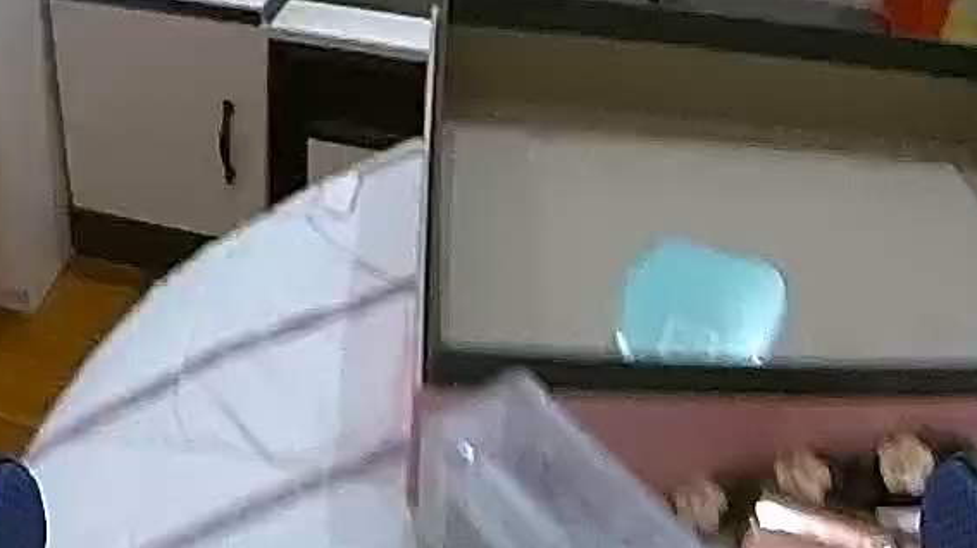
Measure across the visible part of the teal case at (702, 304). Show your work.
True size ≈ 5.4 cm
Edges: (619, 297), (786, 312)
Size in the image = √((786 - 619)² + (312 - 297)²) = 168 px
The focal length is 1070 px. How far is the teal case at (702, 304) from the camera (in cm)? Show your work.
Distance = focal length · true size / size in the image = 1070 · 5.4 / 168 = 34.4 cm
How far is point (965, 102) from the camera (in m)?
0.495
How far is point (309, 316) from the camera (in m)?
0.363
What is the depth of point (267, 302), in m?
0.366
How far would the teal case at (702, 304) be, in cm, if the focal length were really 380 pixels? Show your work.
Distance = focal length · true size / size in the image = 380 · 5.4 / 168 = 12.2 cm
